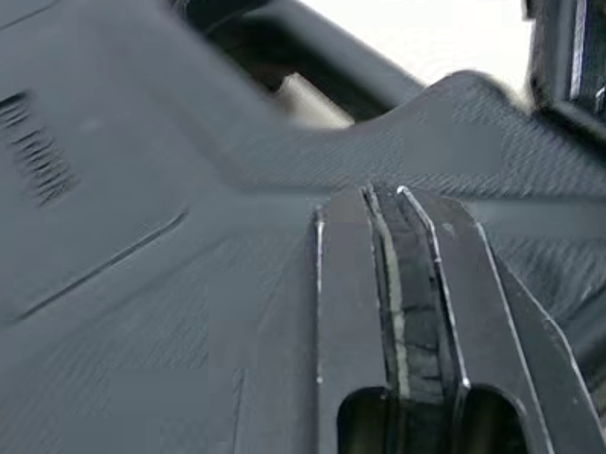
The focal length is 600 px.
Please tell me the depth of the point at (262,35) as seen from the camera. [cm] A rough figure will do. approx. 21 cm
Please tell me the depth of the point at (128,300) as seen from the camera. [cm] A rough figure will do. approx. 13 cm
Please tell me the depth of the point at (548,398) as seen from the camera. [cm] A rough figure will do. approx. 5 cm
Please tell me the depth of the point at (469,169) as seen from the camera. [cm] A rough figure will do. approx. 12 cm
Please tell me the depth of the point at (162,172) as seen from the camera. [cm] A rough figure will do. approx. 14 cm
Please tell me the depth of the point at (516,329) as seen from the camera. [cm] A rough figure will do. approx. 6 cm
